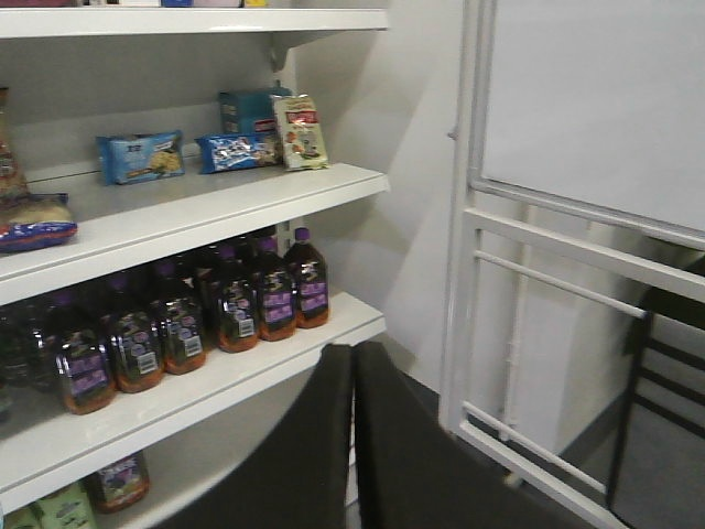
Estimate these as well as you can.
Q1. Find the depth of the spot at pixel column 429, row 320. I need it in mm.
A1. Around 1353 millimetres

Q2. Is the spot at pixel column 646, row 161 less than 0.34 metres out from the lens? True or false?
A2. False

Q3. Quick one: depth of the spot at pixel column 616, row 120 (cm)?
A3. Around 56.5 centimetres

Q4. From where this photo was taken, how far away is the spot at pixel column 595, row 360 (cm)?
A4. Around 116.7 centimetres

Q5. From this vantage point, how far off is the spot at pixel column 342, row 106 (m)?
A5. Around 1.352 metres

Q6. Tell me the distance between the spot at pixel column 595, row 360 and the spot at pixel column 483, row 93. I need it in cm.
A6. Around 74.7 centimetres

